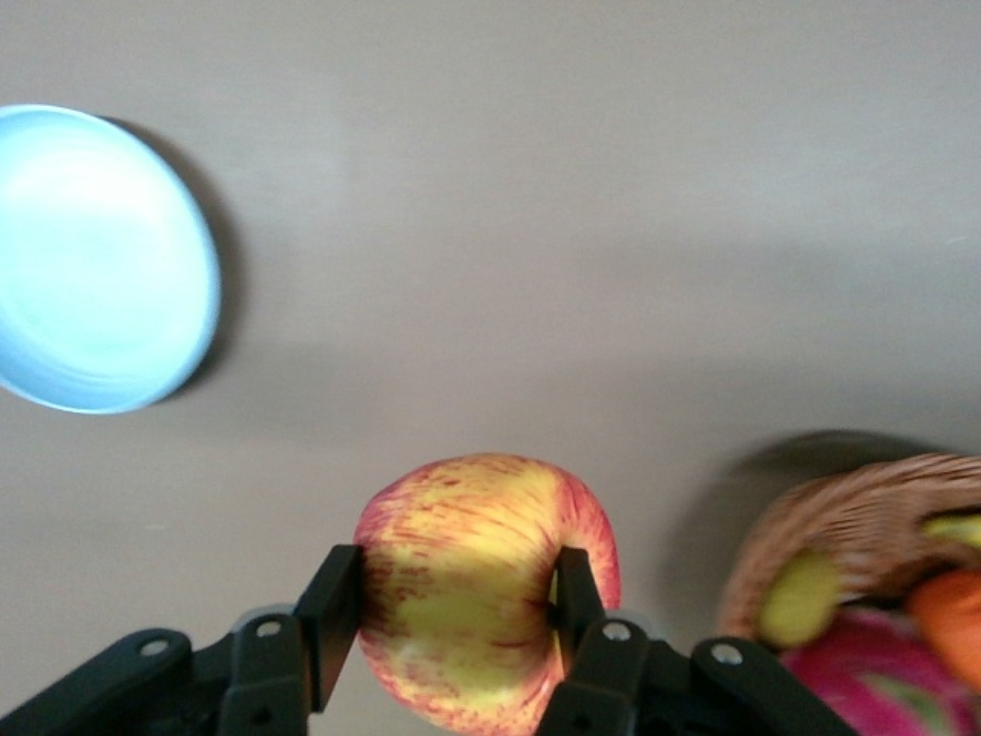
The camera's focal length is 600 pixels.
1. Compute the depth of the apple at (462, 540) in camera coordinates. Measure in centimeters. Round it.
13 centimeters.
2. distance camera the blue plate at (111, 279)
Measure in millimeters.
405 millimeters.
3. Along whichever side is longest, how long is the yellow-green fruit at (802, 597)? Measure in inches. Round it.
3 inches.
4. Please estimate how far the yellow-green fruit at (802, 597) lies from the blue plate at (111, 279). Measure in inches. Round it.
20 inches.
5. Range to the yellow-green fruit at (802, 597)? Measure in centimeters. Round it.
38 centimeters.
